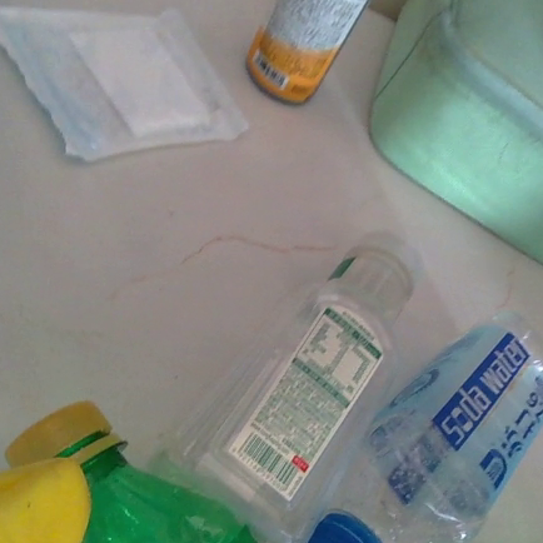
Query: If you reflected this image in a mirror held along its bottom edge, would the reflection show the blue-labelled bottle at [446, 444] to the left or right of the green bottle at [160, 541]?
1. right 2. left
Result: 1
Query: If pixel rows were numbered from the bottom of the photo upward, which of the green bottle at [160, 541] or the blue-labelled bottle at [446, 444] would sit on a higher-numbered row?
1. the green bottle 2. the blue-labelled bottle
Result: 2
Query: In a top-to-bottom list of what's in the photo, would the blue-labelled bottle at [446, 444] be placed ahead of the green bottle at [160, 541]?
1. yes 2. no
Result: 1
Query: Which direction, right or left from the camera's perspective, does the blue-labelled bottle at [446, 444] travel if someone pushes it directly away from the green bottle at [160, 541]?
1. right 2. left
Result: 1
